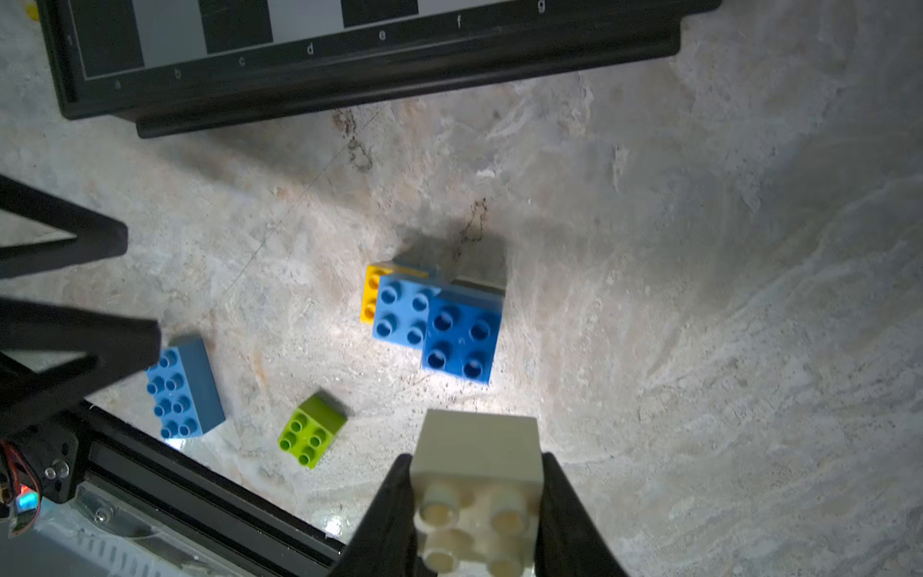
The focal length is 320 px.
On a mirror-reversed display of this view, which side of the white brick at pixel (479, 439) would the lime-green brick at pixel (313, 430) show up on, right or left?
(1) left (2) right
2

To make the half-built giraffe at pixel (435, 320) as far from the camera as the long blue brick at pixel (185, 390), which way would the half-built giraffe at pixel (435, 320) need to move, away from the camera or toward the camera?
(1) toward the camera (2) away from the camera
2

A tight bounding box around the half-built giraffe at pixel (435, 320) must grow to also include the long blue brick at pixel (185, 390). Which side edge has to be pushed outward, the right or left one?
(1) right (2) left
2

Assuming identical actual sizes, which would cover more pixels: the white brick at pixel (479, 439) or the long blue brick at pixel (185, 390)?
(1) the white brick (2) the long blue brick
1

If the white brick at pixel (479, 439) is ranked as more distant from the camera than the lime-green brick at pixel (313, 430), is that ranking wrong or correct?
(1) correct (2) wrong
2

If the image were rotated 180 degrees in its own plane, which side of the long blue brick at pixel (185, 390) would the white brick at pixel (479, 439) be on, right or left?
(1) right (2) left
2

